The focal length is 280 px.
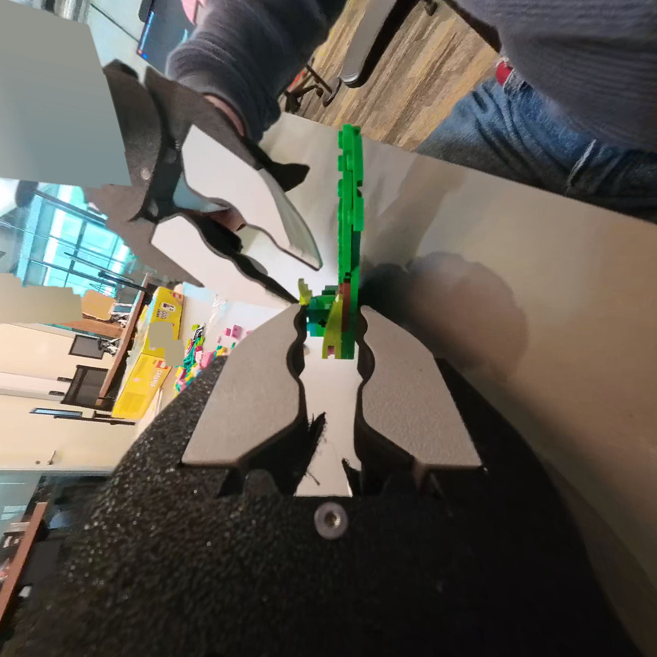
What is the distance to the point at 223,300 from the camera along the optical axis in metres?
0.409

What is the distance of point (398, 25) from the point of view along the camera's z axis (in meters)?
0.329

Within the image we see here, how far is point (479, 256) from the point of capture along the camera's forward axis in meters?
0.120

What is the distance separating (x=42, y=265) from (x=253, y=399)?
6.356 meters

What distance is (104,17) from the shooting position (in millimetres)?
4182

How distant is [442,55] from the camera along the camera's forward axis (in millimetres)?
1379

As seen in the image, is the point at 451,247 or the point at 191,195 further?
the point at 191,195

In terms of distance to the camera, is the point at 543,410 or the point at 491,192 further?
the point at 491,192

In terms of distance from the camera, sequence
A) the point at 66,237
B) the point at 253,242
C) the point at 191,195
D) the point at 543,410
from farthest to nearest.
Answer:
1. the point at 66,237
2. the point at 253,242
3. the point at 191,195
4. the point at 543,410

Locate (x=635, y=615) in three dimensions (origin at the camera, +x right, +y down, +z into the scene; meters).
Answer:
(0.069, 0.065, 0.062)

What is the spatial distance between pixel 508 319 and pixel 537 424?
3.7cm

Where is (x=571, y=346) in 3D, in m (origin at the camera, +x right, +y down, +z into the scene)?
(0.076, 0.006, 0.086)

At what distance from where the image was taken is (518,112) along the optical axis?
24.8 centimetres

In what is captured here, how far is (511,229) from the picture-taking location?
11.3cm

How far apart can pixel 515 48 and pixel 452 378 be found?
0.224m

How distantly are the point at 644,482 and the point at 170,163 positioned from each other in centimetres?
22.1

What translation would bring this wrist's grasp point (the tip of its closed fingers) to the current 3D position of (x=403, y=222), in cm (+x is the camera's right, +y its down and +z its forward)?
(4.5, -5.4, 2.0)

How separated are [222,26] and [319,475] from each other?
0.942 ft

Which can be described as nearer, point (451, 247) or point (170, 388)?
point (451, 247)

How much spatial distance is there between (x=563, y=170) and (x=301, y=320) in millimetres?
252

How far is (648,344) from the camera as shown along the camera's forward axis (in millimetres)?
74

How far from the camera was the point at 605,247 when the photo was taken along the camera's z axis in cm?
8.8

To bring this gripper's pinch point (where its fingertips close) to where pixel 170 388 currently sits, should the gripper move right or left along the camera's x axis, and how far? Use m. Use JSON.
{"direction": "left", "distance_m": 0.292}

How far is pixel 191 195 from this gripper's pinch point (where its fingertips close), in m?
0.114

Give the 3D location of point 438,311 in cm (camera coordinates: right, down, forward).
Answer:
(5.1, -0.8, 12.7)

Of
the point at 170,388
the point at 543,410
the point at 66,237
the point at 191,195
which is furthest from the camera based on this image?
the point at 66,237

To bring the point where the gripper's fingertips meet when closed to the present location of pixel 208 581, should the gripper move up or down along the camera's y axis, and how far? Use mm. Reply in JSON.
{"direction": "down", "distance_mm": 48}
